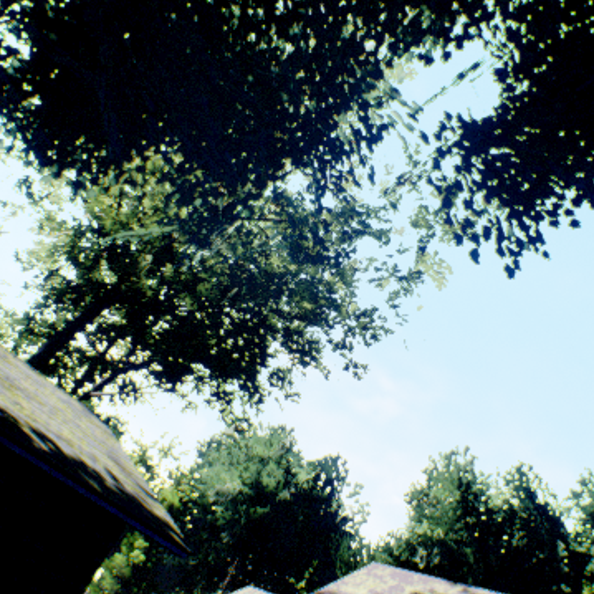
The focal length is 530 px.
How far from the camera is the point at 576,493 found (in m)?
61.1

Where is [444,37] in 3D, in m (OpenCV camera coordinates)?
(3.48, -6.10, 11.97)

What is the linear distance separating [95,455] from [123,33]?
699 centimetres

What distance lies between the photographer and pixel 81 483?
25.0ft

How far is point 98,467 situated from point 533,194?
9275 millimetres

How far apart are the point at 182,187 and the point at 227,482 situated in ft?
233

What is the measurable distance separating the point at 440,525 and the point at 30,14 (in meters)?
57.9

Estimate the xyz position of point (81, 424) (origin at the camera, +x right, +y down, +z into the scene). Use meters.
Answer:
(-4.44, 2.63, 11.49)

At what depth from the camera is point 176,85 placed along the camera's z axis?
7484mm

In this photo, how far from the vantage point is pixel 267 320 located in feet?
84.9

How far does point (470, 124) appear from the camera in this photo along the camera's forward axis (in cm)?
876

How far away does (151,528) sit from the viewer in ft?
26.9

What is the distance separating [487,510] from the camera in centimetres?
5969

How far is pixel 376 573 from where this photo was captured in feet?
105

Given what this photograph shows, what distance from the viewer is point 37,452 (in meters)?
7.26

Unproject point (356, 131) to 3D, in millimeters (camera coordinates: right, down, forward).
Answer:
(1564, -4233, 13230)

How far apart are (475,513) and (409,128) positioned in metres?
61.2
